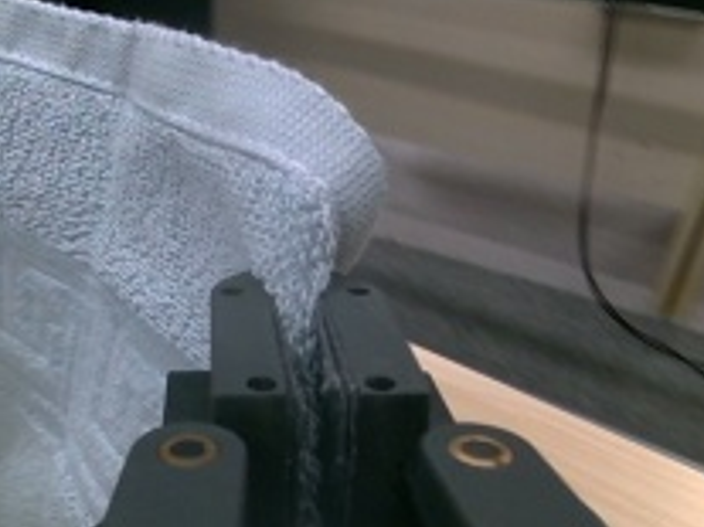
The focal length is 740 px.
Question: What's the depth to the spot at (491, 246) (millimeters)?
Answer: 1691

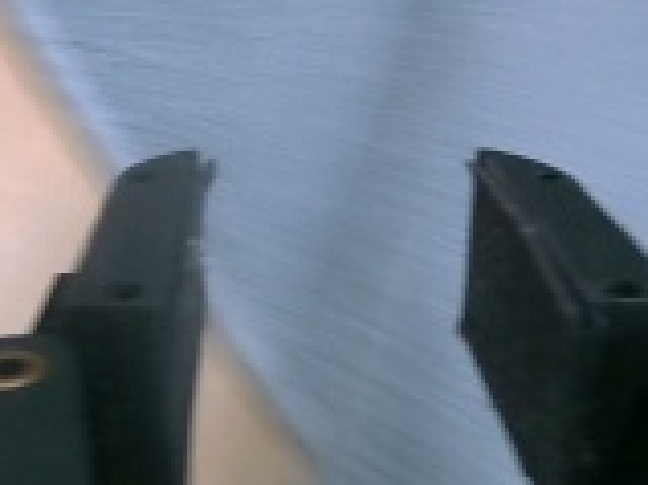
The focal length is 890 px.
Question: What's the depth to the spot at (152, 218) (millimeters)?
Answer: 88

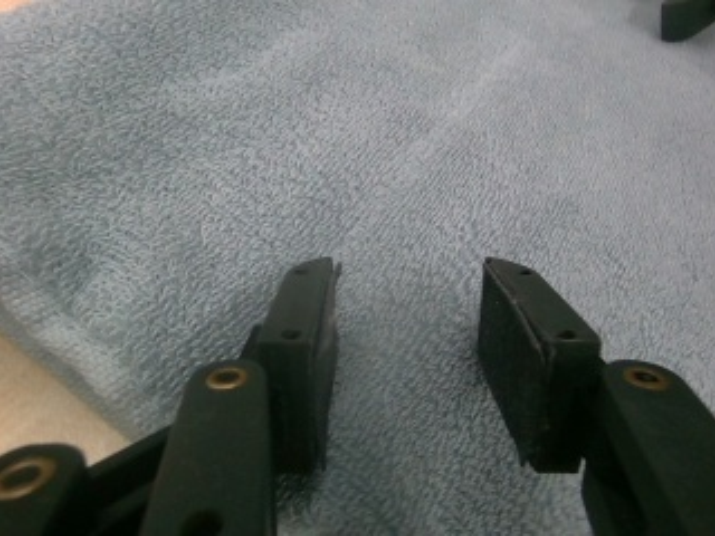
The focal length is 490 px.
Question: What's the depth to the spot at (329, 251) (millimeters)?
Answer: 122

